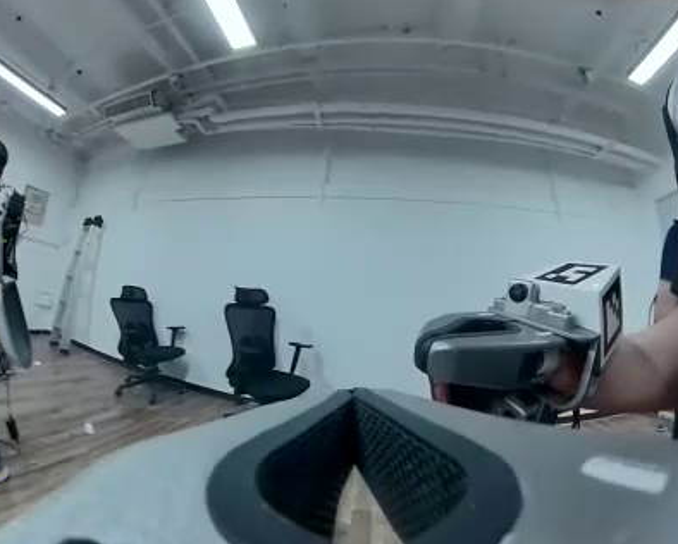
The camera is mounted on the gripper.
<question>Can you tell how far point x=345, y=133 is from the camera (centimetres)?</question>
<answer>246.8 centimetres</answer>
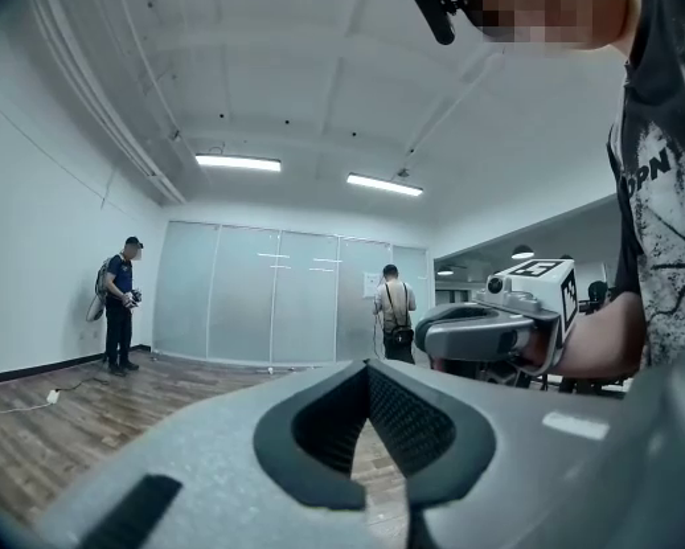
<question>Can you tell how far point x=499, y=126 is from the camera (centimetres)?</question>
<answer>188.6 centimetres</answer>
